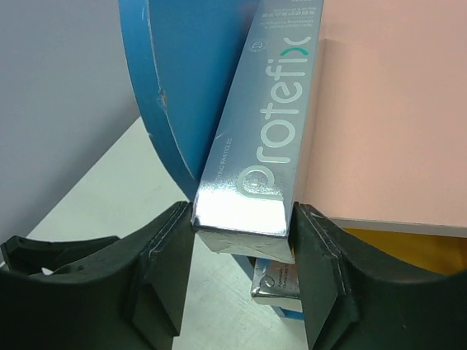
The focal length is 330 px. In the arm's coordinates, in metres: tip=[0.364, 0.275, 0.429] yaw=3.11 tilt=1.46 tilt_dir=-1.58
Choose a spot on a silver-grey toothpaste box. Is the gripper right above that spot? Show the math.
Silver-grey toothpaste box: at (271, 132)
Going straight down, the gripper lands at: (237, 205)
Error right in the picture ≈ 0.018 m
Error up in the picture ≈ 0.031 m
Picture right, in the arm's axes = (cos(yaw), sin(yaw)) = (cos(3.11), sin(3.11)) = (-1.000, 0.032)
Picture up, in the arm's axes = (-sin(yaw), cos(yaw)) = (-0.032, -1.000)
Move = error right × picture right + error up × picture up = 0.018 × (-1.000, 0.032) + 0.031 × (-0.032, -1.000) = (-0.019, -0.030) m
Goal = tip + move = (0.364, 0.275) + (-0.019, -0.030) = (0.345, 0.245) m
Length of the move = √((-0.019)² + (-0.030)²) = 0.036 m
Lined up (within 0.02 m)? 0.036 ≥ 0.02, so no
